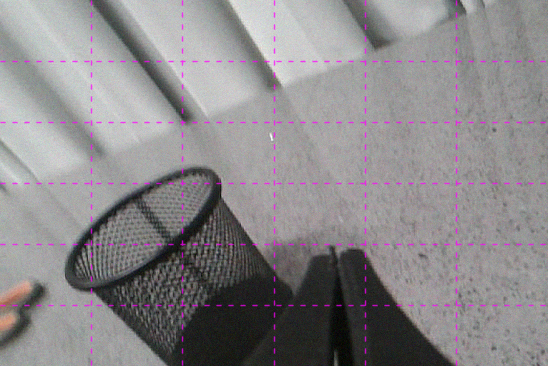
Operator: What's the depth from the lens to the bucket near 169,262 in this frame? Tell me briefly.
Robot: 0.239m.
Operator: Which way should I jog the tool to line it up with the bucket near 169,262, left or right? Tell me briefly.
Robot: Left, judging by the image.
